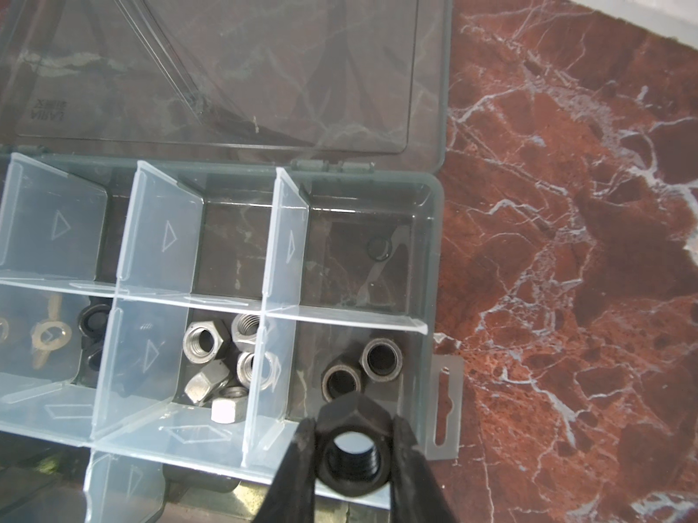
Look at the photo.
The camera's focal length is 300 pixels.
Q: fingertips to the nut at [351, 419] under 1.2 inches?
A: yes
